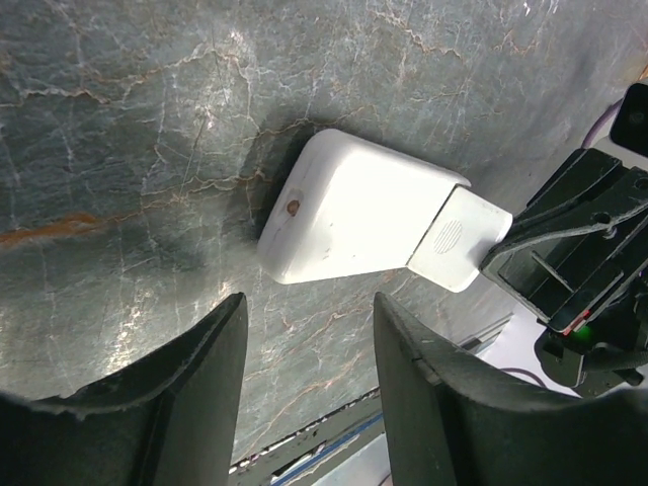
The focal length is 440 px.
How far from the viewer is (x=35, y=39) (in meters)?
0.077

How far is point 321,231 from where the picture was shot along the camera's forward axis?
14.6 centimetres

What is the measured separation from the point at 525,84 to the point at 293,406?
0.237 metres

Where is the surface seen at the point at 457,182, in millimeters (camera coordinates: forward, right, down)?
(205, 62, -28)

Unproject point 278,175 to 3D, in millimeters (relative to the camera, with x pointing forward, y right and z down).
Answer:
(145, -15, -22)

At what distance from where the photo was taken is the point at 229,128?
0.391ft

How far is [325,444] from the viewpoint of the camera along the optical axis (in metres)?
0.384

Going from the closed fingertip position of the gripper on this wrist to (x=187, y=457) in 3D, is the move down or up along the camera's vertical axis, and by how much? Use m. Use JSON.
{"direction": "down", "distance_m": 0.017}

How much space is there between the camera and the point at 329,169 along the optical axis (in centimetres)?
13.5

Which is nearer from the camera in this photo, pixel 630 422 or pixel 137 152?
pixel 630 422

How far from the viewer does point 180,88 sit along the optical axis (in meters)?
0.103

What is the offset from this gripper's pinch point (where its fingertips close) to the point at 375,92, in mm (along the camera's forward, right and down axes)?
(7, 23, -73)

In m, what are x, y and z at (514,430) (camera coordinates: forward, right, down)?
(0.048, 0.021, 0.020)

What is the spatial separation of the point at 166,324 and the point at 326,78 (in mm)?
96

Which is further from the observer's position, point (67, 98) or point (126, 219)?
point (126, 219)

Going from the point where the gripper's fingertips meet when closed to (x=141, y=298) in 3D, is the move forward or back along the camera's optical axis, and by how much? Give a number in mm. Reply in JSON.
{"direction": "back", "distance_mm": 18}

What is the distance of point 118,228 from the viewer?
11.2cm

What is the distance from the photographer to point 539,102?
281 millimetres

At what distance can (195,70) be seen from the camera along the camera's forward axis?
103 mm

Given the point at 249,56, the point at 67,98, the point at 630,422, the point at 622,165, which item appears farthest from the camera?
the point at 622,165

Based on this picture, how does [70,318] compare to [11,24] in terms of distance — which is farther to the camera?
[70,318]

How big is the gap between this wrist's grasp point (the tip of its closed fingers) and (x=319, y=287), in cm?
6.0

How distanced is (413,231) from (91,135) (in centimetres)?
13.9

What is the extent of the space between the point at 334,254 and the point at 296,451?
238 millimetres

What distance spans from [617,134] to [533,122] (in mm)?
51

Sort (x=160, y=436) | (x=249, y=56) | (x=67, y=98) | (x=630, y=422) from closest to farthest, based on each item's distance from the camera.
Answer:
(x=630, y=422) < (x=160, y=436) < (x=67, y=98) < (x=249, y=56)

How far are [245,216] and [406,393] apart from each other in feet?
0.259
